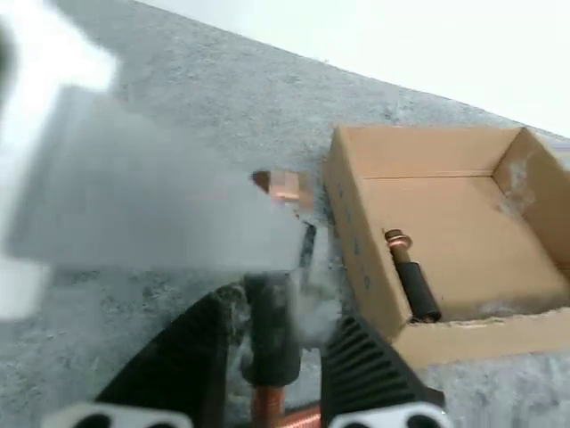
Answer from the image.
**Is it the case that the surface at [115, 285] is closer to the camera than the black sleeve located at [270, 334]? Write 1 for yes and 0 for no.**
0

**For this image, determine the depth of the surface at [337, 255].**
26.1cm.

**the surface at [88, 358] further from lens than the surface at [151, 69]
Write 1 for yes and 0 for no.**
0

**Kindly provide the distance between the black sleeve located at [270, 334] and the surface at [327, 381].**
2.6cm.

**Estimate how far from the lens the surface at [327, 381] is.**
8.9cm.

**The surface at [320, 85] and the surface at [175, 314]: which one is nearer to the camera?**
The surface at [175, 314].

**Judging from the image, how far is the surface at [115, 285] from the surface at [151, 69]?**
26.6cm.

